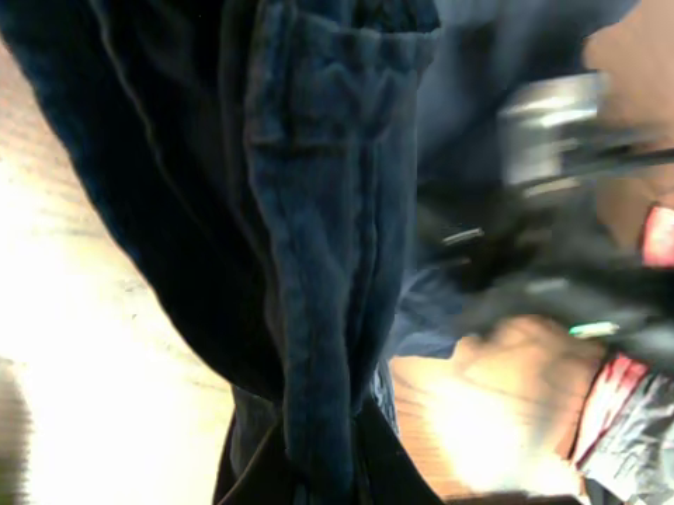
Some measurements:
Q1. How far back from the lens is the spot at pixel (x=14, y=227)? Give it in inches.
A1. About 8.6 inches from the camera.

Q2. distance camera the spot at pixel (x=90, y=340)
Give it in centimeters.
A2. The depth is 25.2 centimeters.

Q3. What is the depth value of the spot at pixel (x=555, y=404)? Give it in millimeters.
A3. Depth: 533 millimeters.

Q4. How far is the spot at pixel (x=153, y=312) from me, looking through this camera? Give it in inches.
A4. About 10.5 inches.

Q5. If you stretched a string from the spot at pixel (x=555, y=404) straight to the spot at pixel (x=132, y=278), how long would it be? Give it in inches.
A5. roughly 19.4 inches

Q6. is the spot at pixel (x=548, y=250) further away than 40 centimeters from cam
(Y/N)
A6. N.

